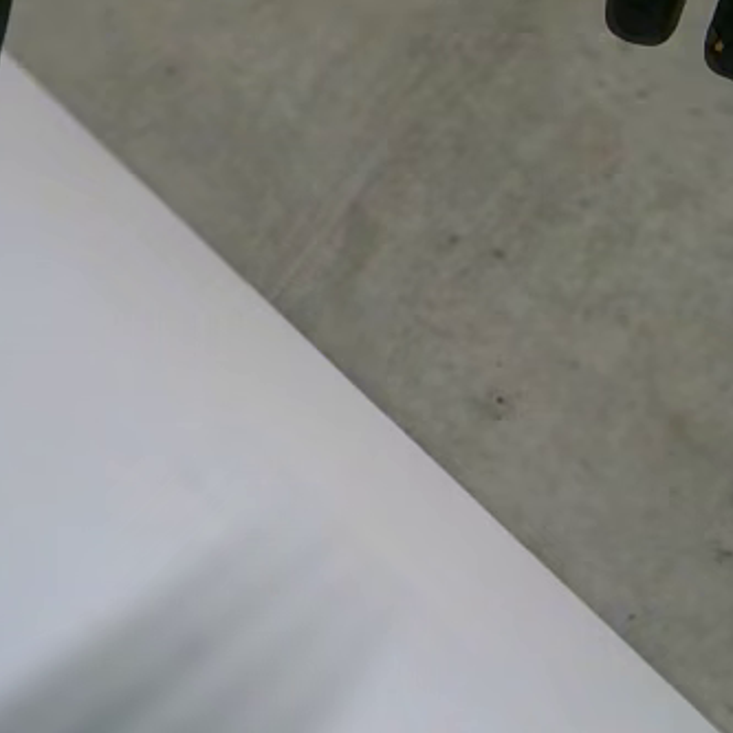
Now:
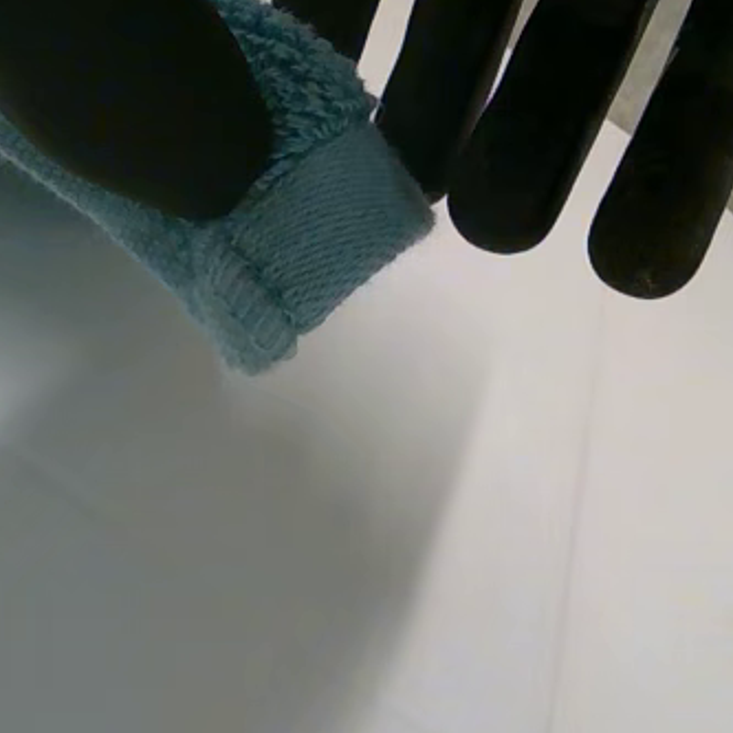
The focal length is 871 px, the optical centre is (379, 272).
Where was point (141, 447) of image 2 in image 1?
out of view
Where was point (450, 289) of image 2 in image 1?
out of view
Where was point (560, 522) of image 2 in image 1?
out of view
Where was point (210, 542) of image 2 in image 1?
out of view
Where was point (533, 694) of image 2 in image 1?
out of view
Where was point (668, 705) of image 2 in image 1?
out of view
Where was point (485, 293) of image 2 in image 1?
out of view
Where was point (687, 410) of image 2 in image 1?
out of view
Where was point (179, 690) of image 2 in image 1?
out of view
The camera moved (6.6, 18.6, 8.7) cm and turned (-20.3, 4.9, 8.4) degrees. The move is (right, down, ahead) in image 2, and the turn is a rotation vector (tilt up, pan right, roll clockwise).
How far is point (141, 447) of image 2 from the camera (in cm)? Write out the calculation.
Match in image 1: out of view, so can't triangulate
Depth ≈ 21.1 cm
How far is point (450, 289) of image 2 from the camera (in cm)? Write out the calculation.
Match in image 1: out of view, so can't triangulate
Depth ≈ 34.4 cm
